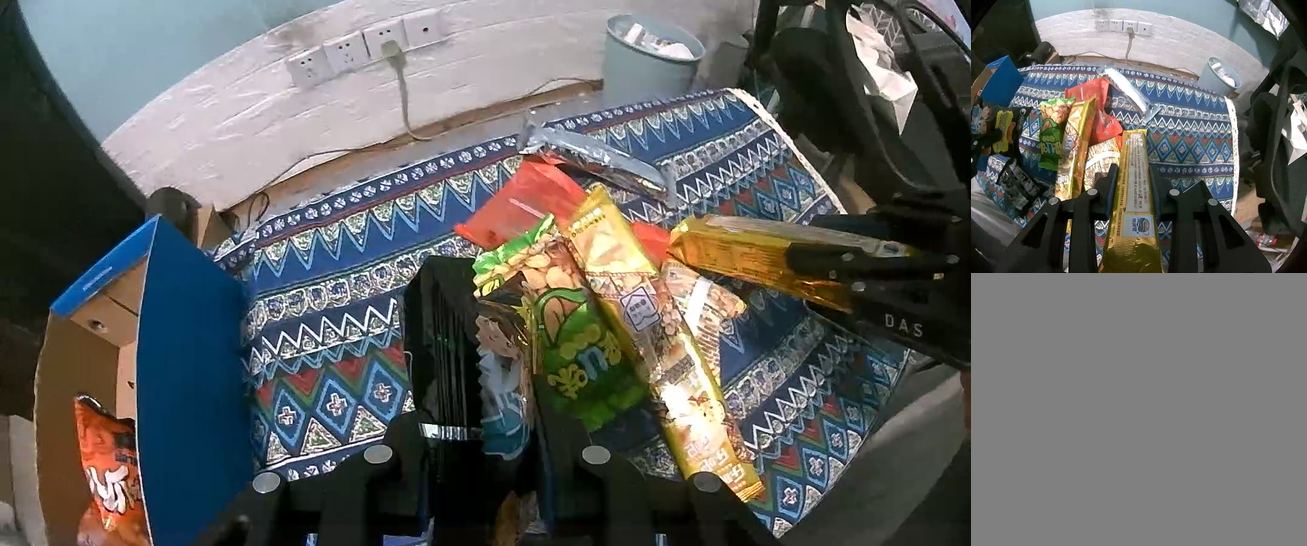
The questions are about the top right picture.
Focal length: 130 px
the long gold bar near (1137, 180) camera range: 9.9 centimetres.
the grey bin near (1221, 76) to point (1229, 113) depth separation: 24.1 centimetres.
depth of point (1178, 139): 25.2 centimetres.
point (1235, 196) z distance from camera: 19.1 centimetres.
